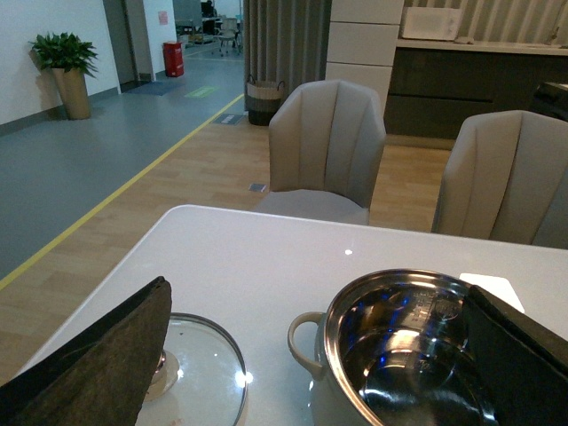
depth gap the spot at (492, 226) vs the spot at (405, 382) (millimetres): 786
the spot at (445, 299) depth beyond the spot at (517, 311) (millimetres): 343
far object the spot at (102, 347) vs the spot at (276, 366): spot at (276, 366)
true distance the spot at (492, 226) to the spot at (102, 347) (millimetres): 1368
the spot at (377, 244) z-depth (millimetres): 755
